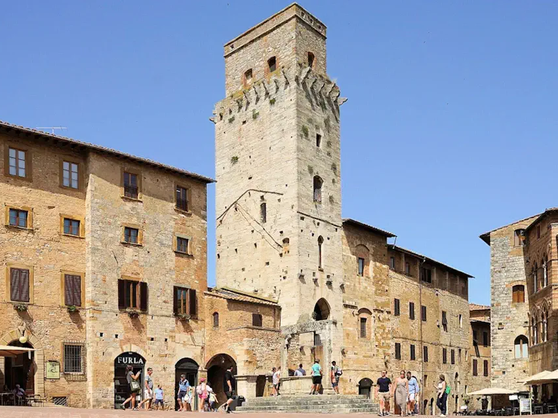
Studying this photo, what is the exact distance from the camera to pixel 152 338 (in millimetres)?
37127

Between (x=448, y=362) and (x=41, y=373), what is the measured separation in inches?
1480

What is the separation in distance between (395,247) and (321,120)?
11118 mm

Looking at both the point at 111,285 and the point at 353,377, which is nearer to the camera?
the point at 111,285

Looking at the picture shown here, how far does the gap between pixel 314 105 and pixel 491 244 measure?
15.0 meters

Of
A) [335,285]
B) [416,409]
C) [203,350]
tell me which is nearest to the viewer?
[416,409]

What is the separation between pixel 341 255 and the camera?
49.5m

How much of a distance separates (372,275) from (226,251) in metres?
10.3

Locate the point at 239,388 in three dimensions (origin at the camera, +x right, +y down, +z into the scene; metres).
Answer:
(-1.92, 8.74, 39.59)

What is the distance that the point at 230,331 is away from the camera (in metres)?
39.7

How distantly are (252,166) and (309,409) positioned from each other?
65.8 ft

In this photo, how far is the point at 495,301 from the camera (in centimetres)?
5171

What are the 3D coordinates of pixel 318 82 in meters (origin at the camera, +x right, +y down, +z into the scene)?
(2.45, -7.73, 49.78)

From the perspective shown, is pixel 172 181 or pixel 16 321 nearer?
pixel 16 321

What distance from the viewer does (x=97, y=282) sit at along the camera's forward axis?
1392 inches

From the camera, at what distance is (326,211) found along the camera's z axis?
48.9 metres

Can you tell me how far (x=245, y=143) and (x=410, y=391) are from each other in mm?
25019

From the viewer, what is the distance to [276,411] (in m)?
32.9

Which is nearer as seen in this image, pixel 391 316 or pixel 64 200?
pixel 64 200

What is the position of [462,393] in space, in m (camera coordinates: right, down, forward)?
(14.43, 14.50, 63.87)

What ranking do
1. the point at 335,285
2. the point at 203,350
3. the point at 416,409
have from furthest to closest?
the point at 335,285
the point at 203,350
the point at 416,409

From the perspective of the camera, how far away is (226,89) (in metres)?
53.1

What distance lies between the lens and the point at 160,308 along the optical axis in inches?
1490
